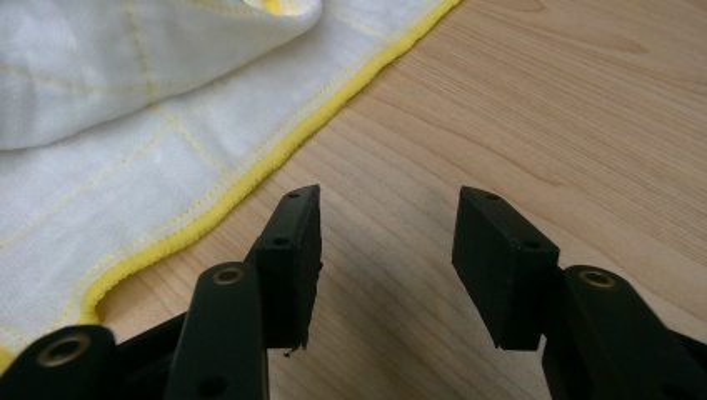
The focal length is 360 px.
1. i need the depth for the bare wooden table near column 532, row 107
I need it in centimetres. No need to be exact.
15 centimetres
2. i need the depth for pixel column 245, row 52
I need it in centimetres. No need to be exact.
15 centimetres
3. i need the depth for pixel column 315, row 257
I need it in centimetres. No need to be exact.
9 centimetres
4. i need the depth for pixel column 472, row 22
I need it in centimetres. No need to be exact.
18 centimetres
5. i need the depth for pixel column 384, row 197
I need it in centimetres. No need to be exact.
13 centimetres
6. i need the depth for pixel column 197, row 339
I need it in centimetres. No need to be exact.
5 centimetres
